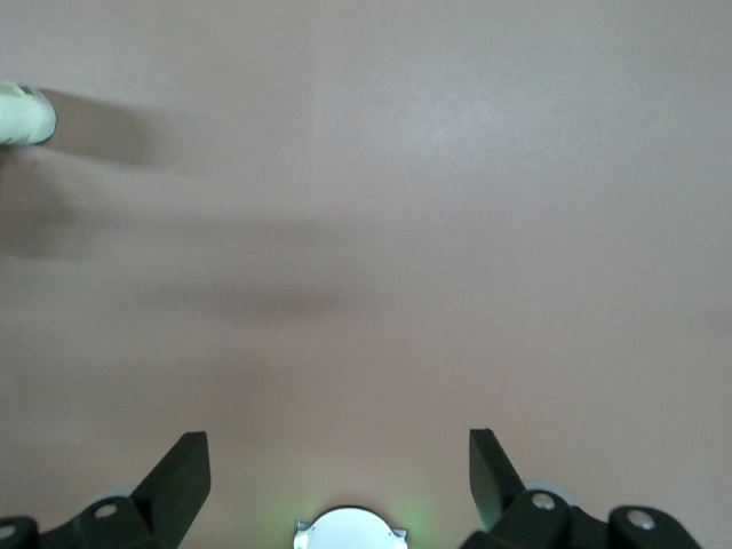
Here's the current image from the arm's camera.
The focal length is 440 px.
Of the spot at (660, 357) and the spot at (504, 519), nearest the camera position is the spot at (504, 519).
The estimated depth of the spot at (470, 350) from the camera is 65.3 centimetres.
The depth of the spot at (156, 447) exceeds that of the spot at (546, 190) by 11.4 centimetres.
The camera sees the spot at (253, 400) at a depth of 68.0 centimetres.
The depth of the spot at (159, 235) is 61.5 centimetres.
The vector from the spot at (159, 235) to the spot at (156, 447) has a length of 34.8 centimetres.
